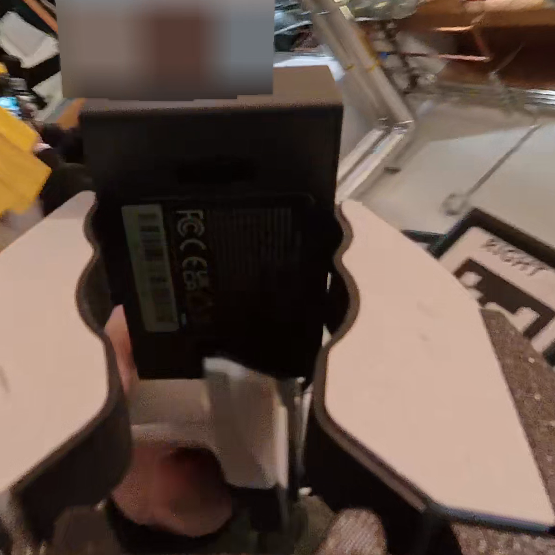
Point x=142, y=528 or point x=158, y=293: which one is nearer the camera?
Point x=158, y=293.

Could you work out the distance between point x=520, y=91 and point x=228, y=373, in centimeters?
388.8 cm.

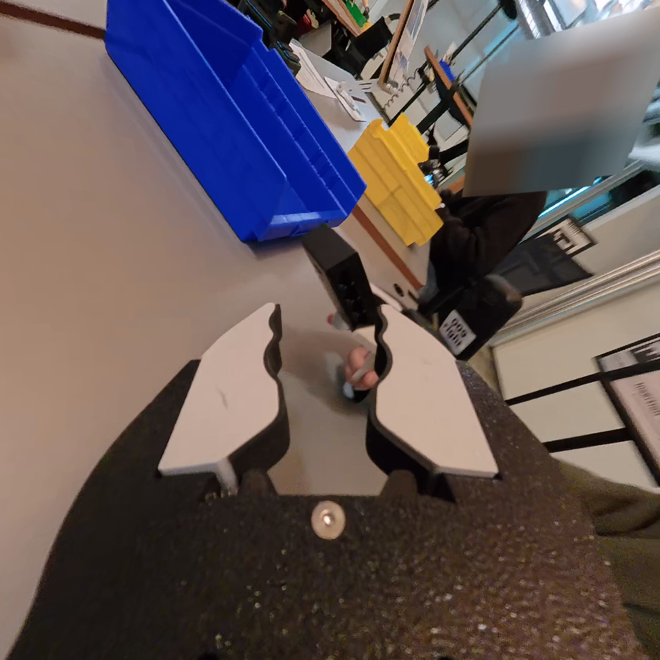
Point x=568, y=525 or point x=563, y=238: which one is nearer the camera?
Point x=568, y=525.

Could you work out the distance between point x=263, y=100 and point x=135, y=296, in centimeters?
40.6 cm.

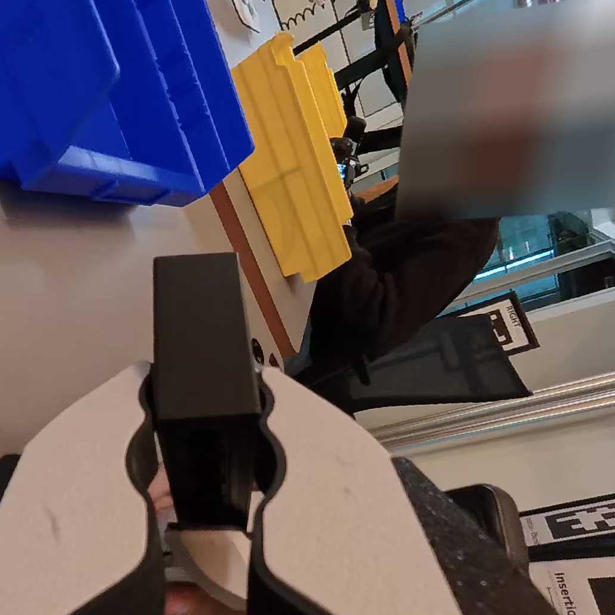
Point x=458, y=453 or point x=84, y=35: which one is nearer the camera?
Point x=84, y=35.

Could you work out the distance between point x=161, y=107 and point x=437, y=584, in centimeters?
42.9 cm.

